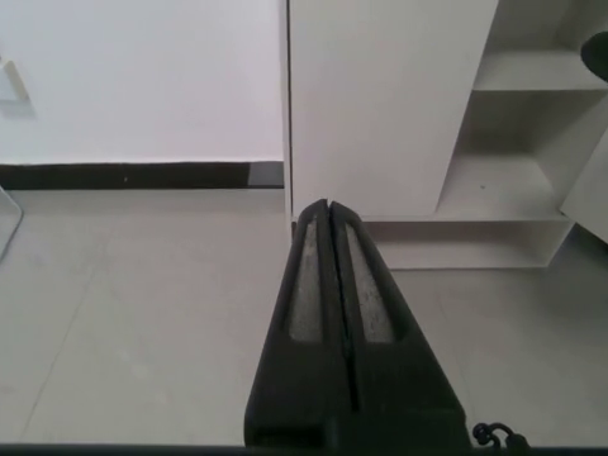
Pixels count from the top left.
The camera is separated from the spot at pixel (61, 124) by 879 mm.
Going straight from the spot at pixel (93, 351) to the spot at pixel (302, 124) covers 508 mm.
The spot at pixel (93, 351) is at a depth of 684 mm.
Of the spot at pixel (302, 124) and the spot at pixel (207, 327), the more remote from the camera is the spot at pixel (207, 327).
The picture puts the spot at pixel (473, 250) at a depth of 848 mm.
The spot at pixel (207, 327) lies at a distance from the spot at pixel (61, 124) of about 553 mm.
